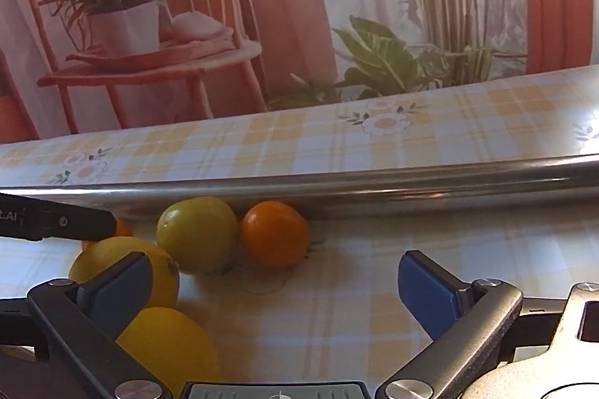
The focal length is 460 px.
In this photo, which edge of the lemon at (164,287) faces toward the small orange at (273,231): right or left?

right

In the camera image, is it false that the small orange at (273,231) isn't on the lemon's right?

yes

